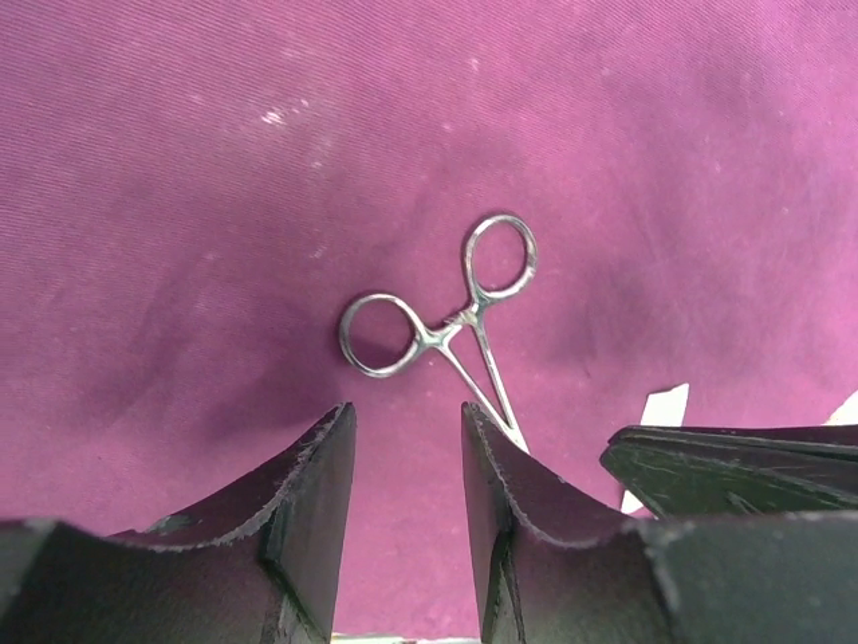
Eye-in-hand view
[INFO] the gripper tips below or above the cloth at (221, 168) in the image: Below.
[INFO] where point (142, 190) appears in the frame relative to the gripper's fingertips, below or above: Above.
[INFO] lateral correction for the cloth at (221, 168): Left.
